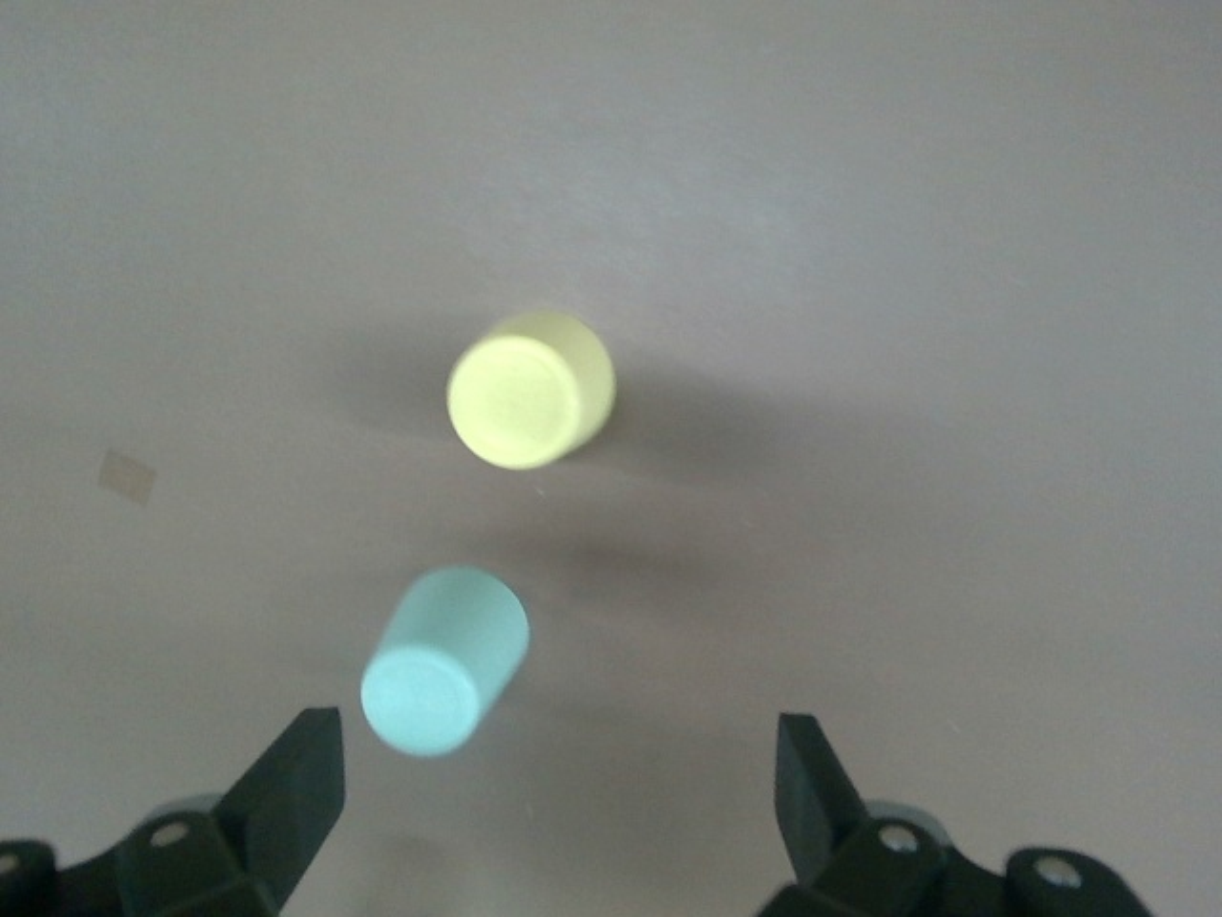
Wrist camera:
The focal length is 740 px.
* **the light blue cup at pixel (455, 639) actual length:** 0.10 metres
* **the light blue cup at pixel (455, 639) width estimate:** 0.06 metres
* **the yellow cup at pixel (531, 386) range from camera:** 0.31 metres
